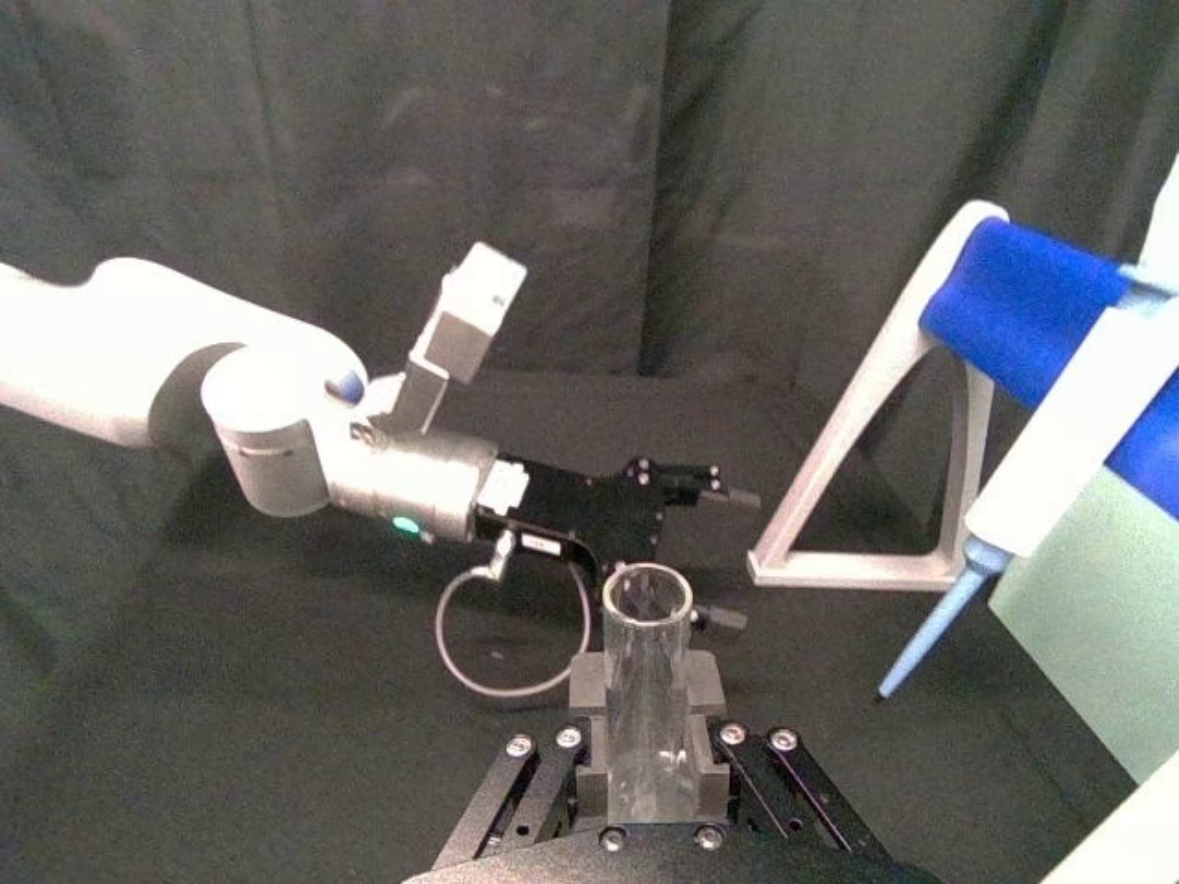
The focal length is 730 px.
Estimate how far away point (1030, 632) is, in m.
0.88
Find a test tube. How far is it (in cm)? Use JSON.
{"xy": [653, 787], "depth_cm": 14.4}
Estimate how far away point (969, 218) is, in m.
0.41
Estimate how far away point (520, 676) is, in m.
0.43
